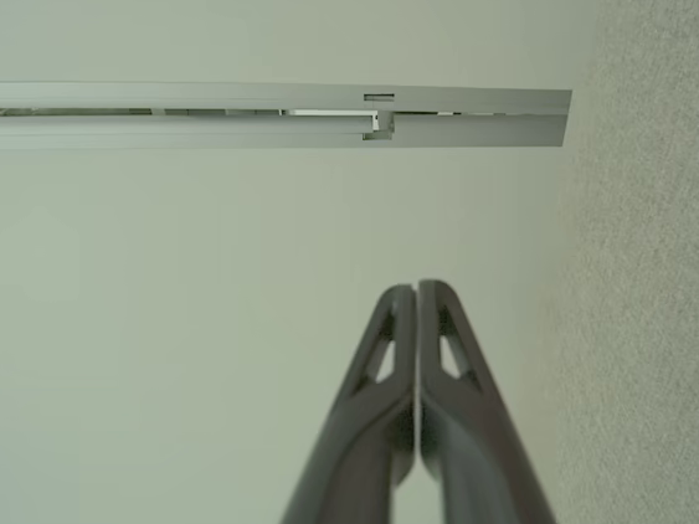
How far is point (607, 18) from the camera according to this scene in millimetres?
326

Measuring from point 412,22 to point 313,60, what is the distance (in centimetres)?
11.8

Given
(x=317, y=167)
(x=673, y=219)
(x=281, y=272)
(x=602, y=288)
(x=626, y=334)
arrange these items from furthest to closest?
1. (x=281, y=272)
2. (x=317, y=167)
3. (x=602, y=288)
4. (x=626, y=334)
5. (x=673, y=219)

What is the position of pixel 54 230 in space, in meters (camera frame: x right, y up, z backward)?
(-0.386, 0.042, -0.832)

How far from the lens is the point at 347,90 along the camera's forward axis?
703 millimetres

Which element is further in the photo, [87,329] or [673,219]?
[87,329]

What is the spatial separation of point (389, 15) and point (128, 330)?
0.587 m

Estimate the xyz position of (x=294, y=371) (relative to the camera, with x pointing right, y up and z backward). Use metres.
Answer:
(-0.082, -0.172, -0.967)

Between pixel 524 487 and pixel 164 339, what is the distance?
3.019 ft

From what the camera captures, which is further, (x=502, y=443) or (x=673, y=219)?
(x=673, y=219)

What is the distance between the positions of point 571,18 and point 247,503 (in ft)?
3.213

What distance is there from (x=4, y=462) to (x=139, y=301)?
18.43 inches

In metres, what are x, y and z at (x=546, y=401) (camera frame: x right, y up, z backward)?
(0.137, -0.096, -0.413)

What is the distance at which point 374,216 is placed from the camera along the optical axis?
80.8 cm

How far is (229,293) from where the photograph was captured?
2.898 feet

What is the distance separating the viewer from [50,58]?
0.697m

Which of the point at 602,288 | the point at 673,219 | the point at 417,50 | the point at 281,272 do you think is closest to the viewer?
the point at 673,219

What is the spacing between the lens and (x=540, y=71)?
68.3 centimetres

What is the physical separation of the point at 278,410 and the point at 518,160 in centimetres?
55.9

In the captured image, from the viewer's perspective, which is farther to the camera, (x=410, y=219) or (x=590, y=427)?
(x=410, y=219)

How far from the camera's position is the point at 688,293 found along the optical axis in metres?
0.230

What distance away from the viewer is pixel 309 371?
3.170 ft

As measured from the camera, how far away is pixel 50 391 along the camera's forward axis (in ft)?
3.288
